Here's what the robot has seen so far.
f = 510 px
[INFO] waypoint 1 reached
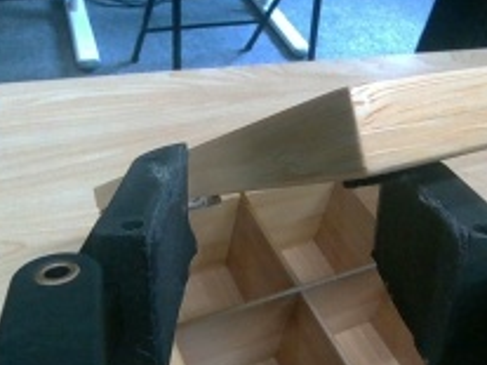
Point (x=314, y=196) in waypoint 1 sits 33.0 centimetres from the camera.
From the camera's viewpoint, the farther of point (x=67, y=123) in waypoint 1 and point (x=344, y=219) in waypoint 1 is point (x=67, y=123) in waypoint 1.
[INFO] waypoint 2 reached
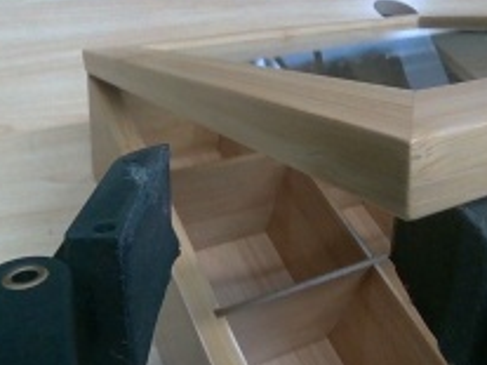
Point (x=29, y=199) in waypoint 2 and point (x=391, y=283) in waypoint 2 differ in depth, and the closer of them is point (x=391, y=283) in waypoint 2.
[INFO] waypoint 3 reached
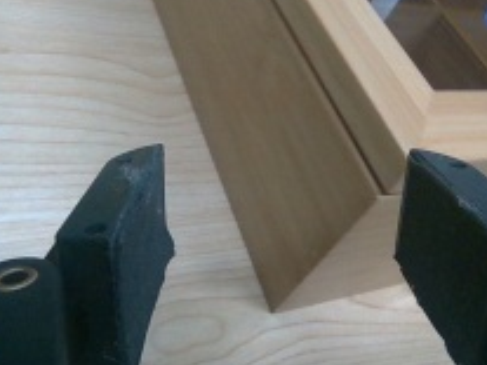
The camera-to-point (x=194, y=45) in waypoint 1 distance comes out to 171.9 centimetres.
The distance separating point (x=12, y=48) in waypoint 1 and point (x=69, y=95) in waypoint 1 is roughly 128.4 centimetres.
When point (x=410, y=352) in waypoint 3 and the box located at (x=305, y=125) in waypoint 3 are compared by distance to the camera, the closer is the box located at (x=305, y=125) in waypoint 3.
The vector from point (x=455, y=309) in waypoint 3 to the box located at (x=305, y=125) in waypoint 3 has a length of 8.1 centimetres.
